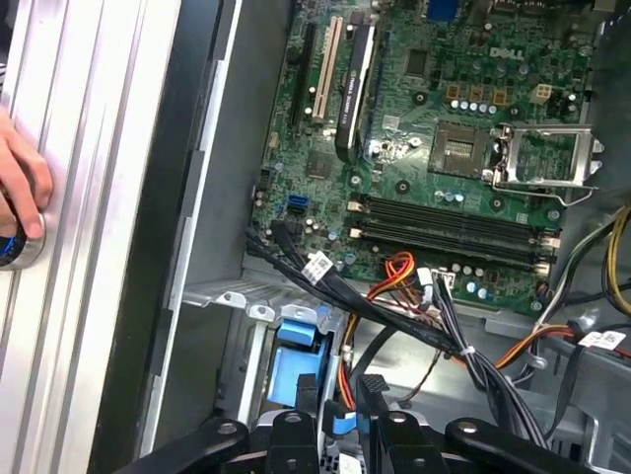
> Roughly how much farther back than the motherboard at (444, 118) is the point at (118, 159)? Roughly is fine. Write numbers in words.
Six centimetres
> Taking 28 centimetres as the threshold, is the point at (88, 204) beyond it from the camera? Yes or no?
Yes
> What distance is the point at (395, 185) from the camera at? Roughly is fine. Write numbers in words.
Thirty-two centimetres
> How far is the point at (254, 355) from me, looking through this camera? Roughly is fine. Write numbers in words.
Nineteen centimetres
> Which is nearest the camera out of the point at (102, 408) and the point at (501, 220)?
The point at (102, 408)
